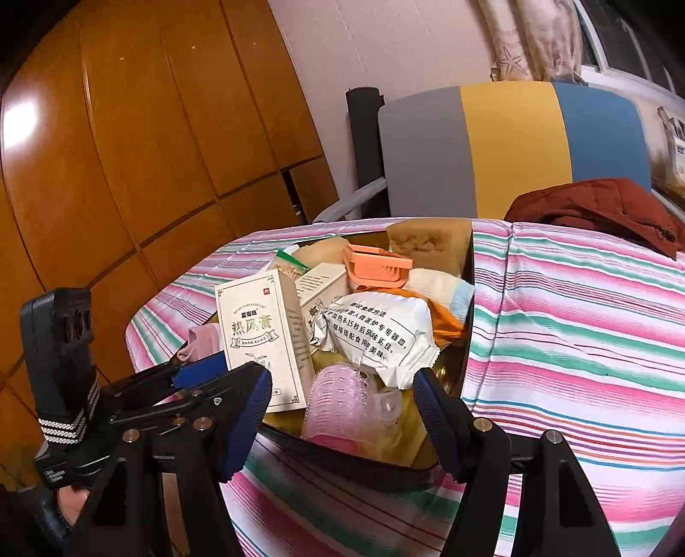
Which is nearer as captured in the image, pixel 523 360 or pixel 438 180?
pixel 523 360

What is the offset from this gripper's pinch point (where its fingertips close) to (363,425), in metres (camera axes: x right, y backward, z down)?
(0.012, -0.013, 0.037)

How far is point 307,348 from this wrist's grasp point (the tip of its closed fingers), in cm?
7.4

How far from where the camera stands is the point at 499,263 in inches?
11.71

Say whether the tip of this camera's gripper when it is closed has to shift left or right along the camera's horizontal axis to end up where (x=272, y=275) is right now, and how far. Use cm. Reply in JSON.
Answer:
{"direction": "left", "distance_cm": 4.8}

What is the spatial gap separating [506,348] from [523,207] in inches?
20.43

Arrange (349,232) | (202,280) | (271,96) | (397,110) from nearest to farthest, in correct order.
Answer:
(349,232) < (202,280) < (397,110) < (271,96)

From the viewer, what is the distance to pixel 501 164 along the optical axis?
696 mm

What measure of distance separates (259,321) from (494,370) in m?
0.183

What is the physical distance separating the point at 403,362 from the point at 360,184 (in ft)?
3.911

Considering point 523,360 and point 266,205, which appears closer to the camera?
point 523,360

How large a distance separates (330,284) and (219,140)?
1.049m

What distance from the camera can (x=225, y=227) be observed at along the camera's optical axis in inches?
39.27

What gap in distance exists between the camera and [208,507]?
40 mm

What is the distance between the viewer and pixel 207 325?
0.272m

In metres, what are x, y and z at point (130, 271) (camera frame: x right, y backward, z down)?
(-0.729, -0.691, -0.100)

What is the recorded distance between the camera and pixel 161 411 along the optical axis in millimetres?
102

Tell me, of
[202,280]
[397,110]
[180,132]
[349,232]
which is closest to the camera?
[349,232]

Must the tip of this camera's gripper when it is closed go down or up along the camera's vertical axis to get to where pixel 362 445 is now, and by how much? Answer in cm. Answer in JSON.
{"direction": "down", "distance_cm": 4.5}

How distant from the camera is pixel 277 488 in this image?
0.490 ft

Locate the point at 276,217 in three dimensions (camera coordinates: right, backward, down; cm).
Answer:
(-31.4, -120.5, -39.8)

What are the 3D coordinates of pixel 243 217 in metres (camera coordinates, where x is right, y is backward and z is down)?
(-0.428, -1.058, -0.360)

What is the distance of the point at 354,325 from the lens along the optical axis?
0.177m

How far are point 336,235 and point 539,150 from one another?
2.504 ft

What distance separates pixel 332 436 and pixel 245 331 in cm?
8.9

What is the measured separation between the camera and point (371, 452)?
0.428 feet

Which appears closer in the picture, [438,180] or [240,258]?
[240,258]
